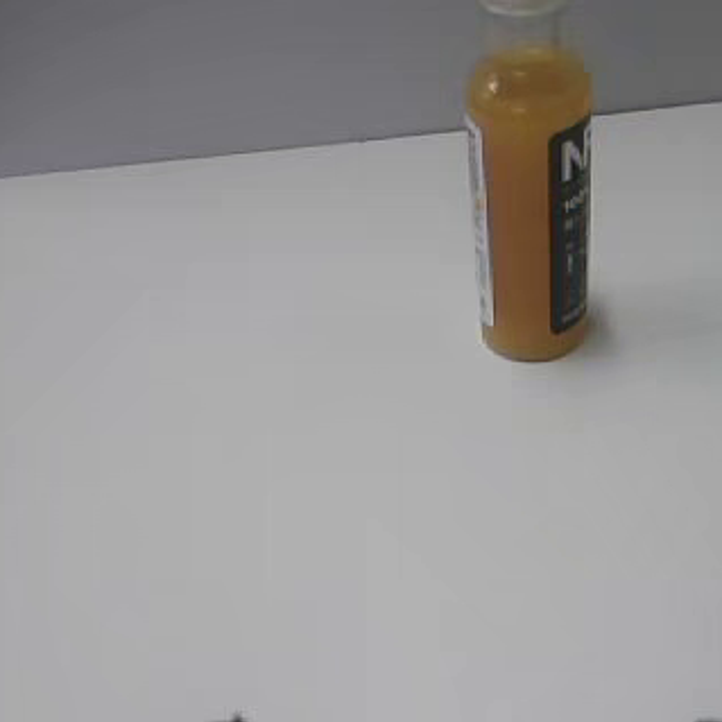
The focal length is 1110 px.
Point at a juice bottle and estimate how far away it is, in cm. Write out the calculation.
Position in the image: (530, 195)
Edges: (469, 181), (589, 181)
Size in pixels = 589 - 469 = 120 px
Real size ~ 4.6 cm
Depth = focal length * real size / size in pixels = 1110 * 4.6 / 120 = 42.5 cm
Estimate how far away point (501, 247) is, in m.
0.444
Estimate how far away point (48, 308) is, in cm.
52.0
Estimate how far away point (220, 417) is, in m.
0.464
